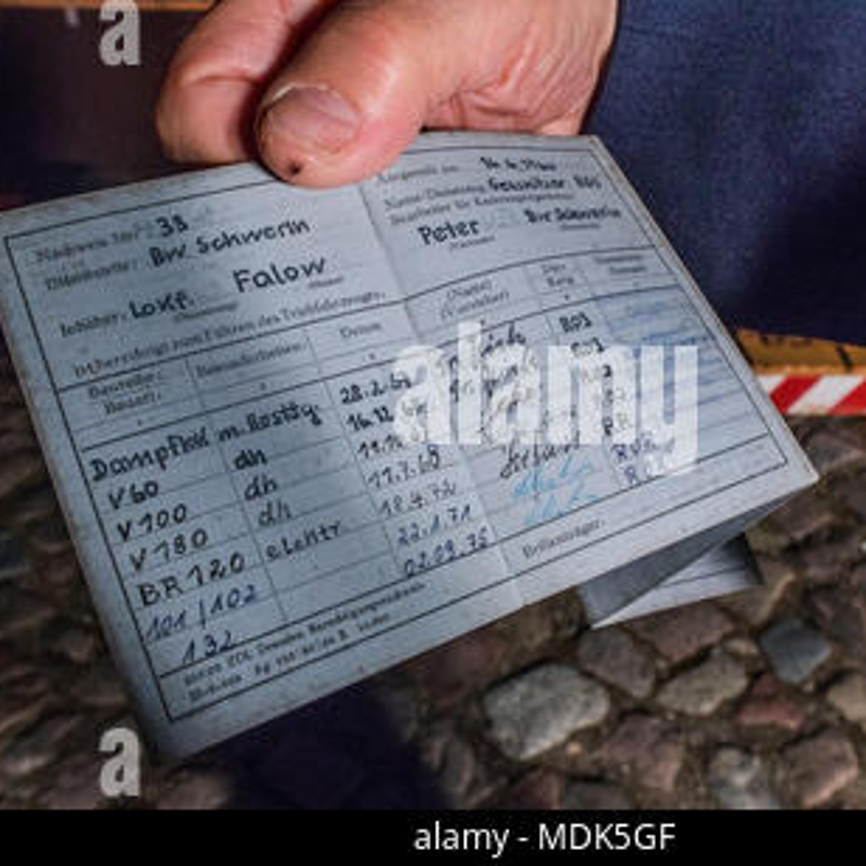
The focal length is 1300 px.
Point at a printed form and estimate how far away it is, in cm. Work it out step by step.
Position in the image: (302, 417)
Endpoints: (37, 428), (763, 400)
Span in the image = √((763 - 37)² + (428 - 400)²) = 727 px
True span ≈ 14.0 cm
Distance from the camera = focal length × true span / span in the image = 1300 × 14.0 / 727 = 25.0 cm
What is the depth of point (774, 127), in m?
0.337
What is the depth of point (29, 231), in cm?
24.7
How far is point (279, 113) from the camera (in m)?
0.264
